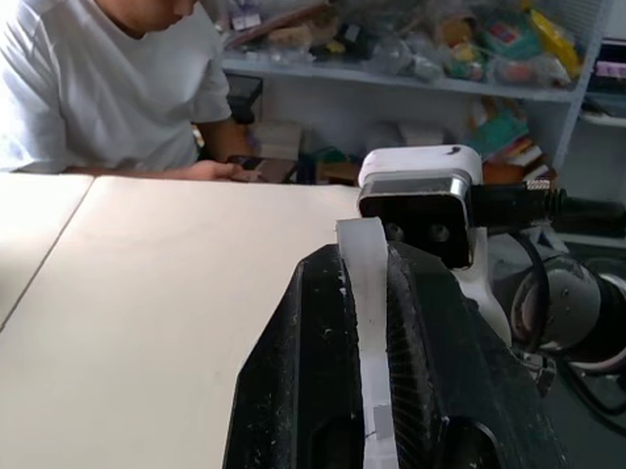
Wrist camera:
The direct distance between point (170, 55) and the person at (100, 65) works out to 130 mm.
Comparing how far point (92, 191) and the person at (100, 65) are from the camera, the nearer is point (92, 191).
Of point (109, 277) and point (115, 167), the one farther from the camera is point (115, 167).
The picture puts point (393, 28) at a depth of 1601 mm.
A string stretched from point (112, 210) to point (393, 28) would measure 1257 mm.
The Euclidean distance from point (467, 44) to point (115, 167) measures 1134 mm.
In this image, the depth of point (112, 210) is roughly 617 mm.
